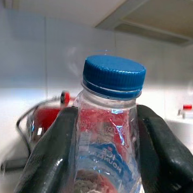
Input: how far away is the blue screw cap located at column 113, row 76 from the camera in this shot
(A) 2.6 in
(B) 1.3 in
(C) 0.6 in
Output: (A)
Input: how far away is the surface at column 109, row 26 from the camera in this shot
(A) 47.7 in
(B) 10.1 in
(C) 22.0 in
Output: (C)
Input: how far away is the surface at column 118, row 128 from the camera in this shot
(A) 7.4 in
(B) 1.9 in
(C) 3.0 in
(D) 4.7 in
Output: (C)
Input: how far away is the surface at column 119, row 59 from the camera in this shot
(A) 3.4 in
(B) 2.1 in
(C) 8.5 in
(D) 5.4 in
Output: (A)
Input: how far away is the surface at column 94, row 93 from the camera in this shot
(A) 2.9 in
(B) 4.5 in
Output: (A)
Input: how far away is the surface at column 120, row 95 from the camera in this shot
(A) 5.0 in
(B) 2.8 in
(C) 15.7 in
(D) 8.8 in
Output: (B)
